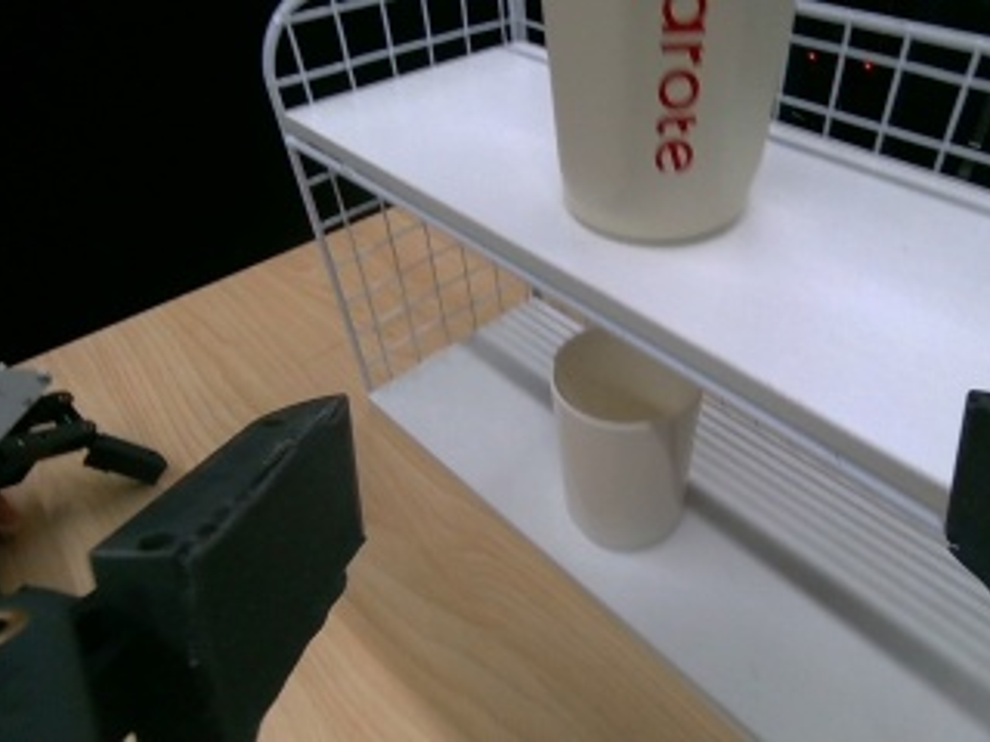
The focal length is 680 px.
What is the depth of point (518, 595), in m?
0.355
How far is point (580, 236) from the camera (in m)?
0.236
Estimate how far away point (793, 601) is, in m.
0.334
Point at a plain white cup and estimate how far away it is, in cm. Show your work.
Location: (629, 403)
Edges: (558, 432), (690, 454)
Size in the image = √((690 − 558)² + (454 − 432)²) = 134 px
Physical size ≈ 6.1 cm
Depth = focal length × physical size ÷ size in the image = 680 × 6.1 ÷ 134 = 31.0 cm
